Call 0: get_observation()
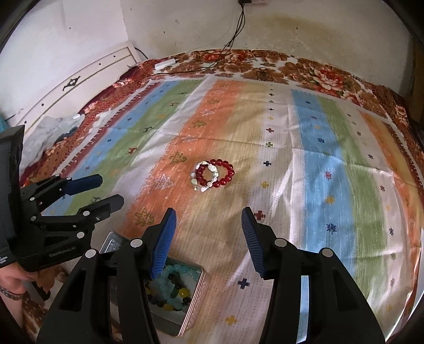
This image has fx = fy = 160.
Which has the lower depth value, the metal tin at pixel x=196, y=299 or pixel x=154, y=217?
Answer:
Going with the metal tin at pixel x=196, y=299.
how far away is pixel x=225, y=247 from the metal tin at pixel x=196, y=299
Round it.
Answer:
Around 10cm, point to point.
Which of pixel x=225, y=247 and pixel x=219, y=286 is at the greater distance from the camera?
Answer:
My answer is pixel x=225, y=247.
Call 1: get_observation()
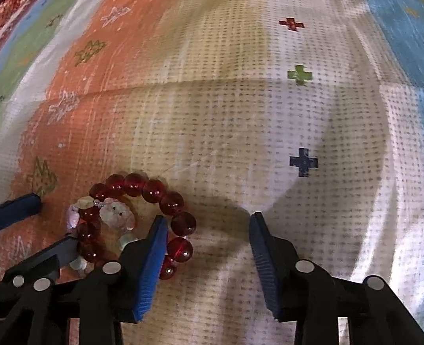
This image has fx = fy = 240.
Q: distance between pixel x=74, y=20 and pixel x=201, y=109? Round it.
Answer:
About 26cm.
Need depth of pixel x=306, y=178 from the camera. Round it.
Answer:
Around 12cm.
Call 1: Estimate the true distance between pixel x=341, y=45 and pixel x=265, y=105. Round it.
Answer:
My estimate is 8cm.
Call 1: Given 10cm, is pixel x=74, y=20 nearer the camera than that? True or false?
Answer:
false
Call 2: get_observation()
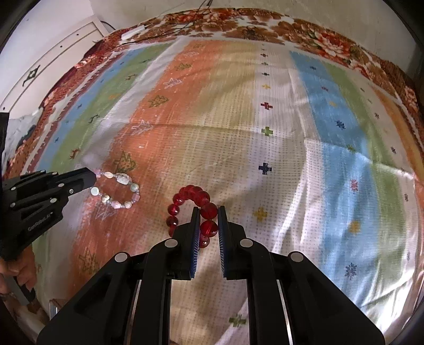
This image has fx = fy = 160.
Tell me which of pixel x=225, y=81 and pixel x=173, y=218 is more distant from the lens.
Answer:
Pixel x=225, y=81 is more distant.
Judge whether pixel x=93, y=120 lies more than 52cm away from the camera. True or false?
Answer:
false
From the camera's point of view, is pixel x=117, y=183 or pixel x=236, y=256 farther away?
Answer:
Pixel x=117, y=183 is further away.
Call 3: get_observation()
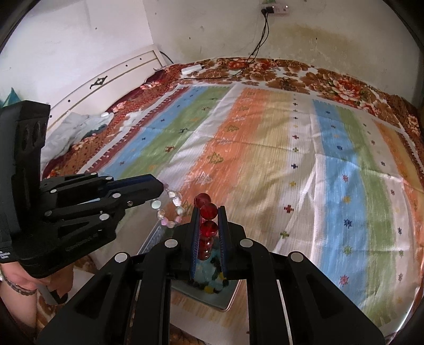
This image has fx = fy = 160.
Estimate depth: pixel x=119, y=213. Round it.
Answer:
Pixel x=119, y=213 sits about 11cm away.
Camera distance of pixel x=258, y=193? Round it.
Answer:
About 32cm.
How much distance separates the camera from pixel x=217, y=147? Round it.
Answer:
Looks like 43cm.
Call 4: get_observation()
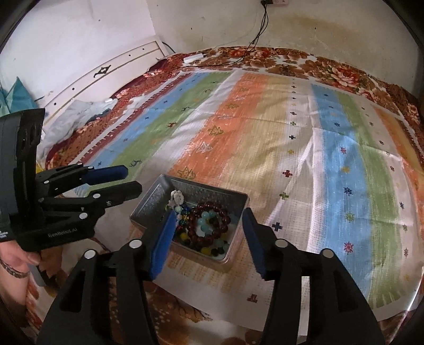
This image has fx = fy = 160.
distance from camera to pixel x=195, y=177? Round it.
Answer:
Looks like 32cm.
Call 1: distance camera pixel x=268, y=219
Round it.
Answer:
I'd estimate 12cm.
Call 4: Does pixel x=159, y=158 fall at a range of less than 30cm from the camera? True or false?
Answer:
false
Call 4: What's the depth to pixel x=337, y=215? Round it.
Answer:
Pixel x=337, y=215 sits about 22cm away.
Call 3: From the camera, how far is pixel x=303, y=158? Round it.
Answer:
Somewhere near 36cm.
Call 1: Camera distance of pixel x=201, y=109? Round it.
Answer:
Around 15cm.
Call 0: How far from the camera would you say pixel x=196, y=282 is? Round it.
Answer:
About 19cm.
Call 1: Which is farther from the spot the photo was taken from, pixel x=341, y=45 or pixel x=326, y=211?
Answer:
Pixel x=341, y=45, I'd say.
